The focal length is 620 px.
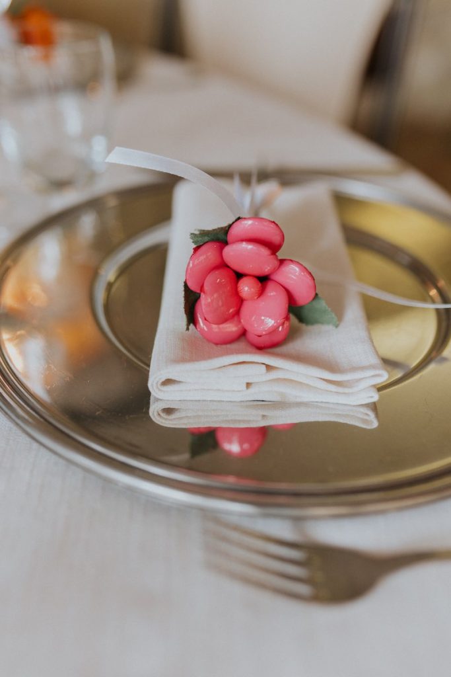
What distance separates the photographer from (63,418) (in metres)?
0.40

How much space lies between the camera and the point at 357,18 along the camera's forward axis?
119 cm

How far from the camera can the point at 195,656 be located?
300 mm

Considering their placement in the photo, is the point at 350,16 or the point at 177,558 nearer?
the point at 177,558

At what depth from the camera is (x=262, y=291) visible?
1.43 feet

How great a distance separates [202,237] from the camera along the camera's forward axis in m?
0.44

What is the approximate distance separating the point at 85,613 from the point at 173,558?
0.05 metres

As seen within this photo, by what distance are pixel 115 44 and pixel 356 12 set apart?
46 centimetres

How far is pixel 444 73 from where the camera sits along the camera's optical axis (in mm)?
2480

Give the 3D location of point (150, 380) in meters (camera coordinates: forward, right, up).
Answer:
(0.41, -0.05, -0.03)

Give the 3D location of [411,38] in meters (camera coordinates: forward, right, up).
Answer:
(1.62, 0.48, 0.78)

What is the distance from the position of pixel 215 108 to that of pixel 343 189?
308 mm

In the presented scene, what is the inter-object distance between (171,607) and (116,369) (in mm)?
182

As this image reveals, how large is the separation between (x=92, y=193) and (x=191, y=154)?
0.16 m

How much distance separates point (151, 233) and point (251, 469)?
0.33m

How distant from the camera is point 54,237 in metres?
0.62

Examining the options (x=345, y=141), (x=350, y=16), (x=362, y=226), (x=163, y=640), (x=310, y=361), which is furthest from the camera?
(x=350, y=16)

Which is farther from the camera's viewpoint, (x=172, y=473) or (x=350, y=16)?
(x=350, y=16)

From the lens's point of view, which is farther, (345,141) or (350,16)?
(350,16)

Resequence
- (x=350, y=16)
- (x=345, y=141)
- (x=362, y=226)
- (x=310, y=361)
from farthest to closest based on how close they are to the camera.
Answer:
1. (x=350, y=16)
2. (x=345, y=141)
3. (x=362, y=226)
4. (x=310, y=361)

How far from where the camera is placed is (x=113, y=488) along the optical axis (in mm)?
380

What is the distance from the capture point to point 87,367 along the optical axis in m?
0.45

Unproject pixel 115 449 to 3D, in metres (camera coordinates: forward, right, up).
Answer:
(0.38, -0.07, -0.07)
